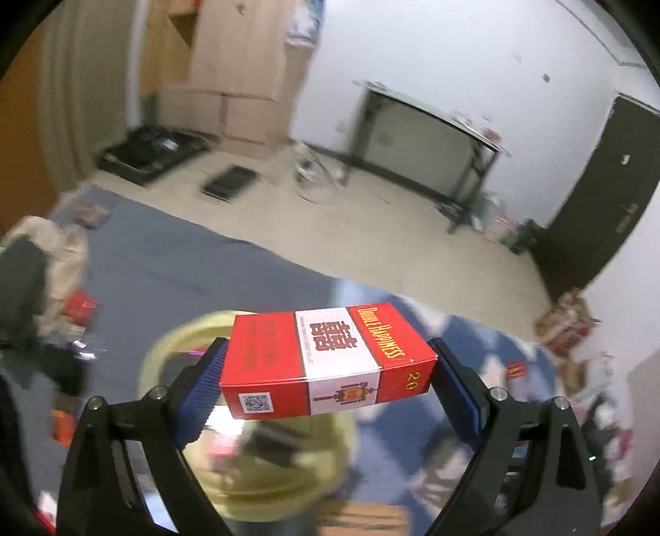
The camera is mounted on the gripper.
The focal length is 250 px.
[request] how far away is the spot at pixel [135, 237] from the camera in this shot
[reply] ~35.8 centimeters
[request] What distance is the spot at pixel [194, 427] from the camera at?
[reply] ~6.4 centimeters
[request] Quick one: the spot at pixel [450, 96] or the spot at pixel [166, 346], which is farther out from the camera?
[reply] the spot at pixel [450, 96]
